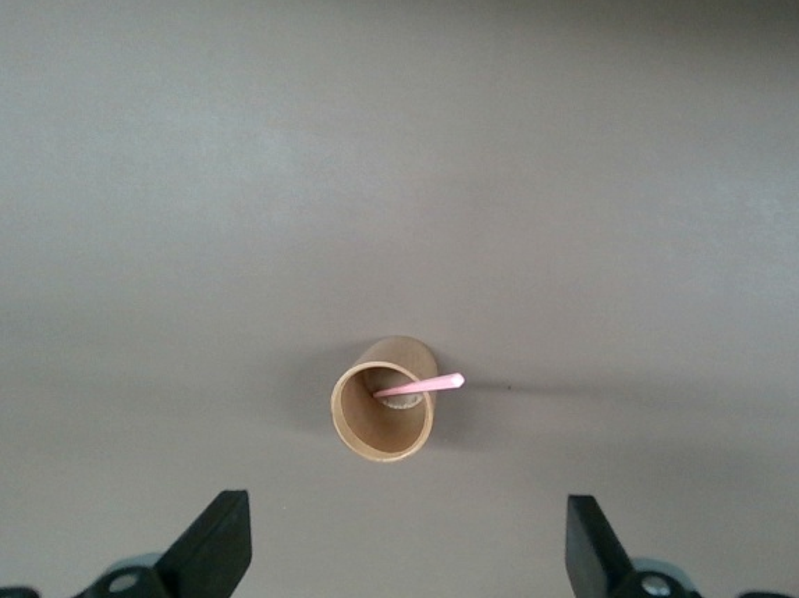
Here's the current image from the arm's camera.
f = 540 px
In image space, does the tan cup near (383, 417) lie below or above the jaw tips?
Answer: Above.
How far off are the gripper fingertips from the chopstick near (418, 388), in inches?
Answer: 9.4 inches.
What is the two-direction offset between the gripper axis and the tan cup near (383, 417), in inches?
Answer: Left by 1.9 inches, down by 3.1 inches.
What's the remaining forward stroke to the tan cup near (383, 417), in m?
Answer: 0.335 metres.
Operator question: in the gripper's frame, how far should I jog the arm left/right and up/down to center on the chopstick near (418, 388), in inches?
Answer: Left by 0.4 inches, down by 1.0 inches.
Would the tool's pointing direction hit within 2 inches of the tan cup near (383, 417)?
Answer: No.
